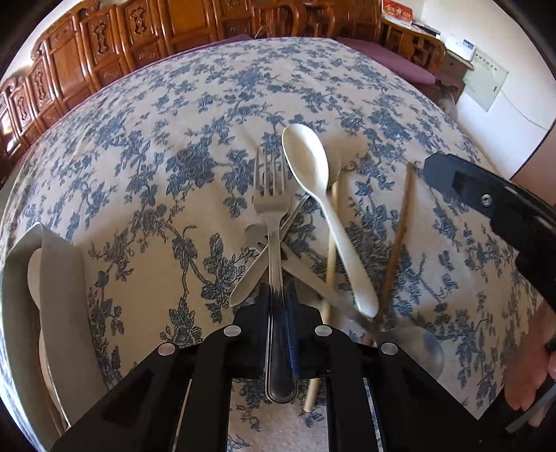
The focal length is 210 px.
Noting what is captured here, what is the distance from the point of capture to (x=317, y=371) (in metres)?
0.06

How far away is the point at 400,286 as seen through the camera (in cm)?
13.1

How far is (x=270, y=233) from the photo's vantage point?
0.15 meters

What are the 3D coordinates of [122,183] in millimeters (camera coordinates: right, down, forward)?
(-157, -54, 169)

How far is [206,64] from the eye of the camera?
29.6cm

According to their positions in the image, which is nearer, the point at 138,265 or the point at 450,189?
the point at 450,189

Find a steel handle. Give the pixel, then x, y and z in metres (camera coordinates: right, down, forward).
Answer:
(264, 261), at (-0.009, 0.016, 0.138)

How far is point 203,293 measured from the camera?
0.13 meters

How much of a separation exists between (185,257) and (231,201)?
0.178ft

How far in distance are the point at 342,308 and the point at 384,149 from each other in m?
0.17

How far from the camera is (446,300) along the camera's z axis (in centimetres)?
12.5

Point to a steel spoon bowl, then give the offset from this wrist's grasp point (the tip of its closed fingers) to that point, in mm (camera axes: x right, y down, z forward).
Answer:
(427, 351), offset (109, 49, -21)

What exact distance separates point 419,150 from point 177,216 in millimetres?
260

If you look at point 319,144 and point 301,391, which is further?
point 319,144

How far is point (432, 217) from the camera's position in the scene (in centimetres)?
15.6

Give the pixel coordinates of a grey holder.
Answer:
(59, 271)

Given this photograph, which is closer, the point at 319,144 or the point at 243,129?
the point at 319,144

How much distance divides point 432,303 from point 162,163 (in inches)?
10.38

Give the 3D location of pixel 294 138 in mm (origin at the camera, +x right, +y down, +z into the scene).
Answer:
(14, -81, 162)

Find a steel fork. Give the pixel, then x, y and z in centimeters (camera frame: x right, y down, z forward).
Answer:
(273,209), at (-0.3, -2.0, 15.6)

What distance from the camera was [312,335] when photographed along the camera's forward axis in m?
0.08
